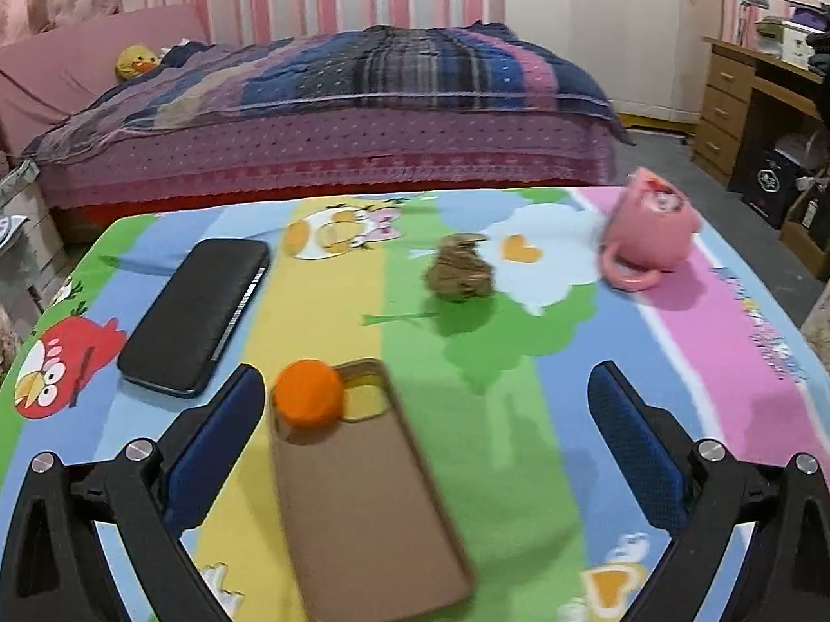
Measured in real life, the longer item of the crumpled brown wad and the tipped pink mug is the tipped pink mug.
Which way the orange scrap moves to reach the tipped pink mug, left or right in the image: right.
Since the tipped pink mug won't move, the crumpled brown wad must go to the right in the image to meet it.
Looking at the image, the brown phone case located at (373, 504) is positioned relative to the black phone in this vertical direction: down.
